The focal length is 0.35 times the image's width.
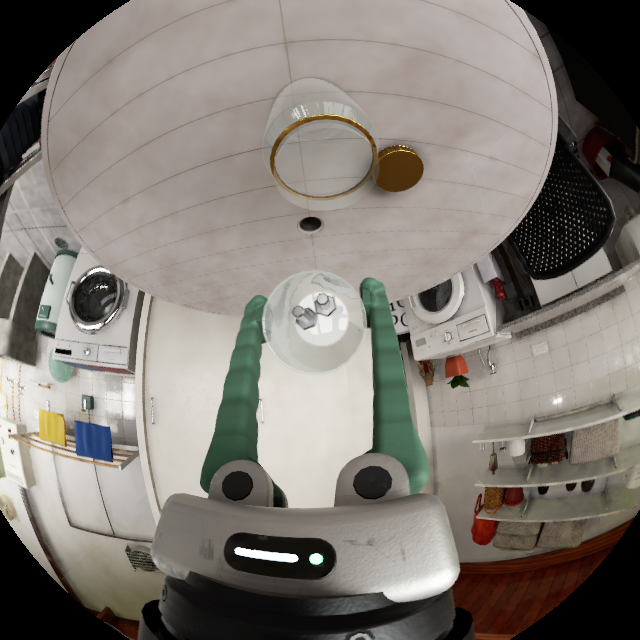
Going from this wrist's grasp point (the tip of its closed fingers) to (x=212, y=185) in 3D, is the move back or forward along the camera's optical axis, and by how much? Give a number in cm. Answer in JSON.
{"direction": "forward", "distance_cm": 6.4}

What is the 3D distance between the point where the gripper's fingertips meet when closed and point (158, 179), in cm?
27.0

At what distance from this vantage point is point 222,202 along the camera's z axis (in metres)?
0.269

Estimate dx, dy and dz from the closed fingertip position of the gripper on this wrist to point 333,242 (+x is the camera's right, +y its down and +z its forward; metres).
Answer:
(0.029, -0.128, 0.223)

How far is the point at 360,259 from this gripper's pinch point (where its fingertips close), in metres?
0.321

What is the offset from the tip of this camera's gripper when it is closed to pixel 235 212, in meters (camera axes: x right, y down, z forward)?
(-0.123, -0.147, 0.121)

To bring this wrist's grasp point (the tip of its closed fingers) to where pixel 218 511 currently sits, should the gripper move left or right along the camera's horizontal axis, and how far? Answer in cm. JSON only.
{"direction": "left", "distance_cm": 1.6}

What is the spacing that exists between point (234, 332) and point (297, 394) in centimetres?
54.6

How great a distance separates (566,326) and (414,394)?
142.7 cm

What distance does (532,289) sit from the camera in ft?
3.638

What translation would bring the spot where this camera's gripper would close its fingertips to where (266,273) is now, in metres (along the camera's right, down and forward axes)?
(-0.113, -0.087, 0.300)

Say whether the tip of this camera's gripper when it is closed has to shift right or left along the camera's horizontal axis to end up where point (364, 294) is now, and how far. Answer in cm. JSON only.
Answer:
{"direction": "right", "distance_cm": 3.3}

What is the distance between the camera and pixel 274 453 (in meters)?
1.135

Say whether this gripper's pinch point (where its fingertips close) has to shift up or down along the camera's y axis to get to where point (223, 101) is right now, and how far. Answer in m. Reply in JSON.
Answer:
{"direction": "up", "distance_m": 0.204}

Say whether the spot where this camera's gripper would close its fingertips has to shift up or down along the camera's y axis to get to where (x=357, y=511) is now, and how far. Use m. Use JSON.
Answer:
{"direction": "down", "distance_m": 0.047}

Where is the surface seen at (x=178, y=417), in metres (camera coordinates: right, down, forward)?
(-0.772, 0.532, 0.973)

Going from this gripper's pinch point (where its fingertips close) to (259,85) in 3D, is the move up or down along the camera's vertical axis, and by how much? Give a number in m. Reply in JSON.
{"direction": "up", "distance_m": 0.211}

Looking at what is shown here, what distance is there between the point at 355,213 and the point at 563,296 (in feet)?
4.265

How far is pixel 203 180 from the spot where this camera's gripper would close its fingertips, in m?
0.229

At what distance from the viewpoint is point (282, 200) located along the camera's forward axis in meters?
0.287
